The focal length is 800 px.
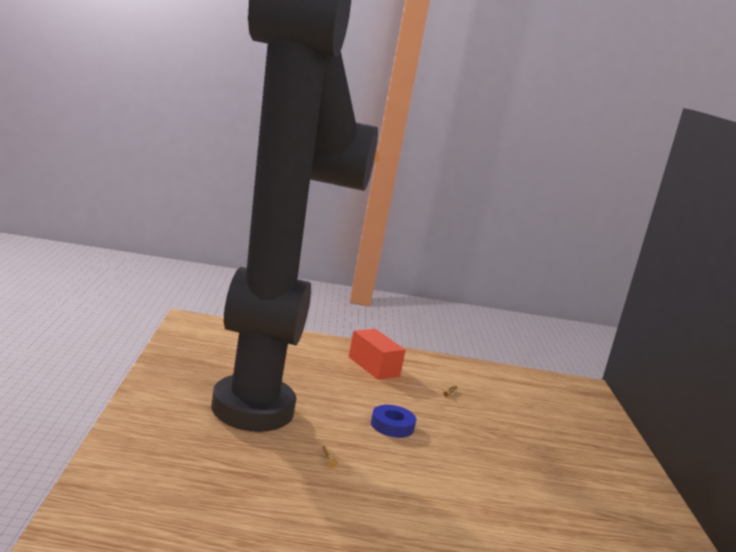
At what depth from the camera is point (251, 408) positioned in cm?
112.8

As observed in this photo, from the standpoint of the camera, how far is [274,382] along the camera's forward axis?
115.1 centimetres

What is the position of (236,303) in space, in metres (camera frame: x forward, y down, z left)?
(1.097, 0.037, 0.180)

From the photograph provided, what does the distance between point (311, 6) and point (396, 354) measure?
66.1 centimetres

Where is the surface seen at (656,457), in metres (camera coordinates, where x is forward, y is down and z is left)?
(1.285, 0.293, -0.465)

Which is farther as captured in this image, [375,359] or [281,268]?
[375,359]

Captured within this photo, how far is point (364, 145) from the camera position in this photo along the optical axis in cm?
111.0

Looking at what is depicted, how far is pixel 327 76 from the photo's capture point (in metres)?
0.998

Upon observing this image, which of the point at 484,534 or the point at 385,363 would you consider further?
the point at 385,363

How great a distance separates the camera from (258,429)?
3.721ft

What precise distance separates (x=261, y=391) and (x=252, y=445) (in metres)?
0.081

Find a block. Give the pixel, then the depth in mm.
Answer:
(376, 353), 1376 mm

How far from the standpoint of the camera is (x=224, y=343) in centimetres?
140.3

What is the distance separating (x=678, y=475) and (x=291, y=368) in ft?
2.085

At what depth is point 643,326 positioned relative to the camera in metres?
1.422

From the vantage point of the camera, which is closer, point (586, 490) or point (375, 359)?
point (586, 490)

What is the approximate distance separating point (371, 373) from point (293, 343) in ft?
1.001

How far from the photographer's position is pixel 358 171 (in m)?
1.118
